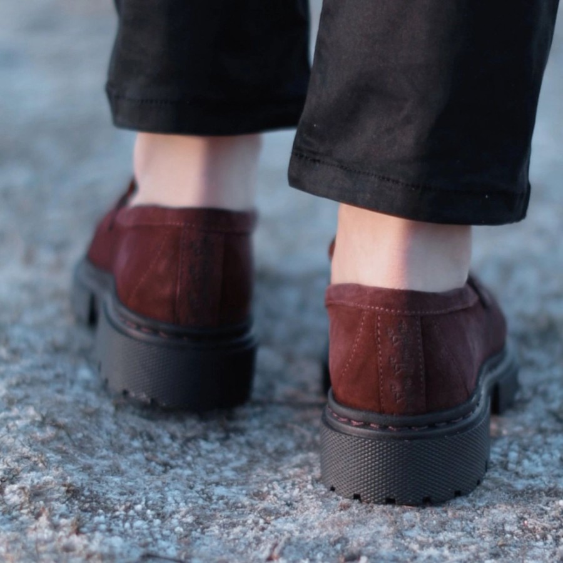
Input: Please check if the burgundy suede loafer at (413,392)'s width goes beyond 20 centimetres.
Output: No
Input: Can you estimate how far the suede upper at (410,346) is from the treaded outsole at (413,454) (cm)? Round it.
Output: 5 centimetres
